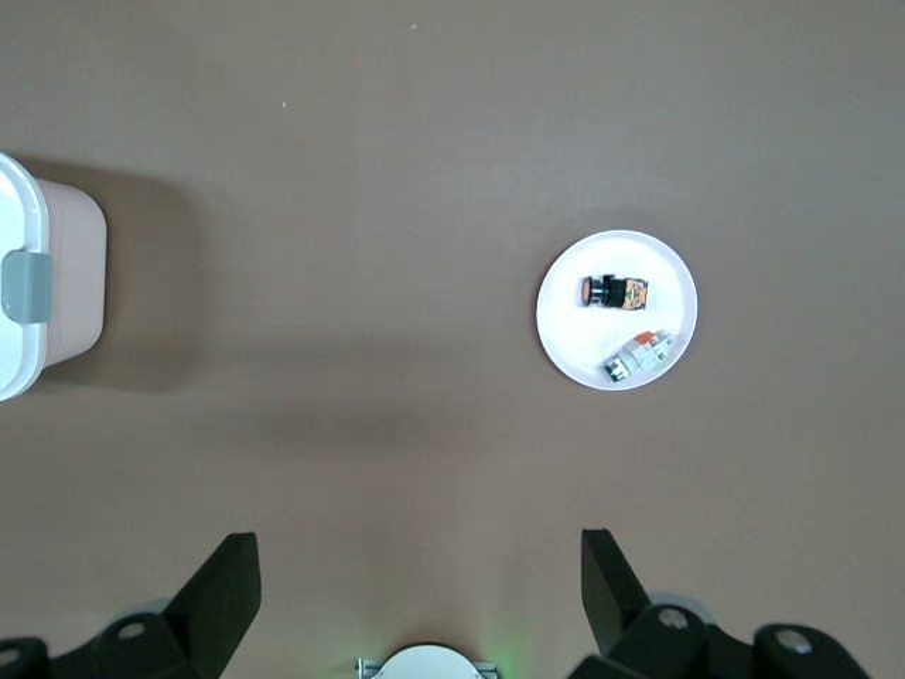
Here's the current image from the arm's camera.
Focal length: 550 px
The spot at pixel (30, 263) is 0.155m above the table.
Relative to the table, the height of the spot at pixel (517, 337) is 0.000m.
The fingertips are 0.492m off the table.
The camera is 0.644m above the table.
